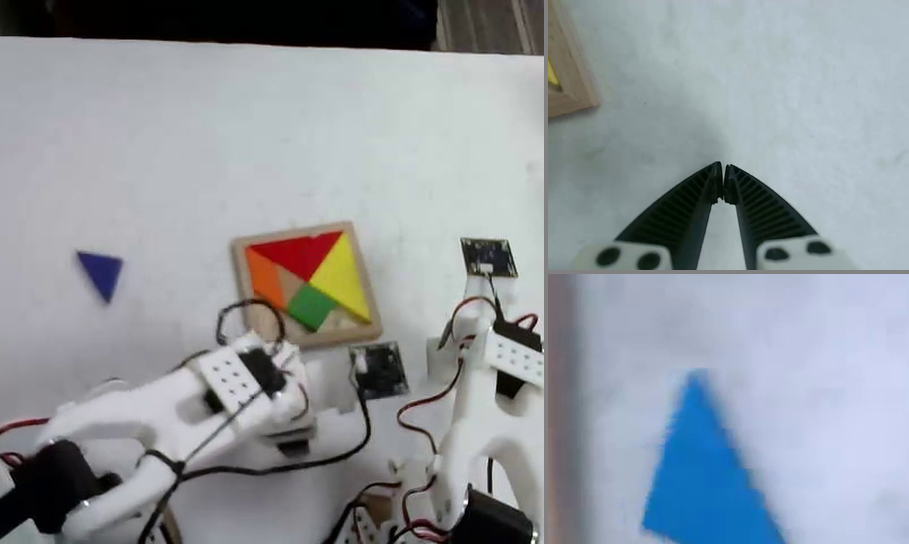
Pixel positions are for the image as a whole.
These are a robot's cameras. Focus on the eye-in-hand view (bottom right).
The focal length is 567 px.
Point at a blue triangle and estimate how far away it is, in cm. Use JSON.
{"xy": [704, 483], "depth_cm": 11.8}
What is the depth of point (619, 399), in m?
0.119
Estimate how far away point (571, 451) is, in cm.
11.9
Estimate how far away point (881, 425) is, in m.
0.113
